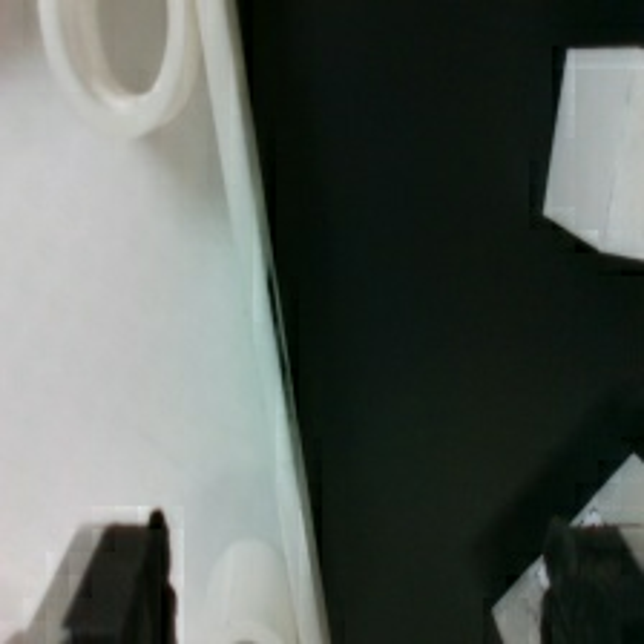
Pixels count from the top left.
What distance is the spot at pixel <605, 398> from the camera at?
Options: 165 mm | 41 mm | 82 mm
Answer:
165 mm
Which one is closer up, the spot at pixel <513, 355> or the spot at pixel <268, 398>?
Options: the spot at pixel <513, 355> | the spot at pixel <268, 398>
Answer:
the spot at pixel <268, 398>
What distance is there between the white block seen at <599, 179> and the spot at pixel <616, 263>?
Options: 55 mm | 38 mm
Answer:
38 mm
Find the distance between the spot at pixel <495, 139> and the camera.
Options: 146 mm | 80 mm
Answer:
146 mm
Tell me if the white block seen at <599, 179> is nearer to the camera than 60 mm.
Options: Yes | No
Answer:
No
Which is more close to camera, the spot at pixel <274, 122> or the spot at pixel <467, 461>?
Options: the spot at pixel <467, 461> | the spot at pixel <274, 122>
Answer:
the spot at pixel <274, 122>
Please give distance of the spot at pixel <495, 139> from the spot at pixel <274, 122>.
Options: 70 mm | 46 mm
Answer:
70 mm
What is the depth value of the spot at pixel <616, 263>?
Options: 288 mm | 532 mm | 156 mm
Answer:
156 mm
